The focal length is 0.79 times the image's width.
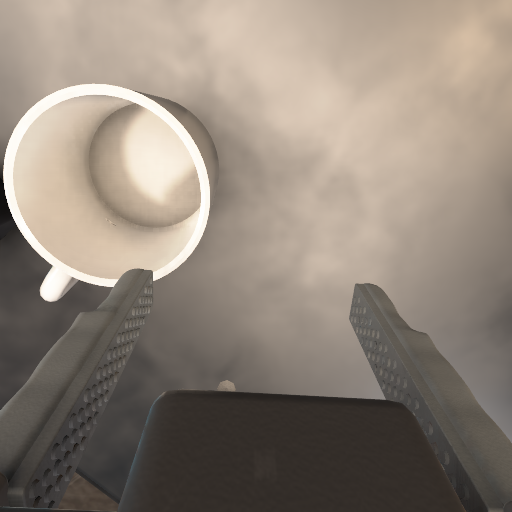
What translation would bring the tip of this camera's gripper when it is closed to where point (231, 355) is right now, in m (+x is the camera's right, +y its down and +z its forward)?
(-0.018, 0.060, 0.147)

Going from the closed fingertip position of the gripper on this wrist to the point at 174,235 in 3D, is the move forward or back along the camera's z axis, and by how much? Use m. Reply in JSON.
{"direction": "forward", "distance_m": 0.077}

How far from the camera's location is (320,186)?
272 mm

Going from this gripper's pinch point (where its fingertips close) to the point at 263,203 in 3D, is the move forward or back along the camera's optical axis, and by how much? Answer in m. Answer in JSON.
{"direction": "forward", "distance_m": 0.108}

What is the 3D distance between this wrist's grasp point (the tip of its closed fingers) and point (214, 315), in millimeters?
141

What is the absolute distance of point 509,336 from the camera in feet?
1.03

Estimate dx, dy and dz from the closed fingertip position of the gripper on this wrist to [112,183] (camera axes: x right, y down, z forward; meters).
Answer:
(-0.091, -0.062, 0.096)

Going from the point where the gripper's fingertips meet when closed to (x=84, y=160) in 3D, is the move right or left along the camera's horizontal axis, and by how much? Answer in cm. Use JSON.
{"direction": "left", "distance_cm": 10.4}

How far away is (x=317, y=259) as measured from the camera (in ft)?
0.95

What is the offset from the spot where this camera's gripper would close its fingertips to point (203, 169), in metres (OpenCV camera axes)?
(-0.022, -0.053, 0.010)

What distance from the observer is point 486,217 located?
0.28 meters

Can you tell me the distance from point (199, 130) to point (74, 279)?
0.11 metres

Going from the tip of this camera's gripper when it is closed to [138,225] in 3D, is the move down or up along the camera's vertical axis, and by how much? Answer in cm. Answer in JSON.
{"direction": "up", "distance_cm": 3.6}

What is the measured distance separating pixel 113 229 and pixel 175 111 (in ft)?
0.30

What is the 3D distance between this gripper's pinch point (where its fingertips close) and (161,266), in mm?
54

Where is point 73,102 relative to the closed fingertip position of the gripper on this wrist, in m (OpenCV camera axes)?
(-0.079, -0.083, 0.012)

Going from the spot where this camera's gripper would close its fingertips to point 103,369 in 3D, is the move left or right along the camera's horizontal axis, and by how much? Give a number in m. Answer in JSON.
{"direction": "left", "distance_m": 0.039}

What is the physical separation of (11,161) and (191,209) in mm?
113

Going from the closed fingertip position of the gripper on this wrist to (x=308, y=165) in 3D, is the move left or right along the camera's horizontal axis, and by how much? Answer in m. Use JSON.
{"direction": "right", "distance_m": 0.035}

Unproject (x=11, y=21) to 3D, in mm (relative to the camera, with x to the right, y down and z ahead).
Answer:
(-141, -136, 237)
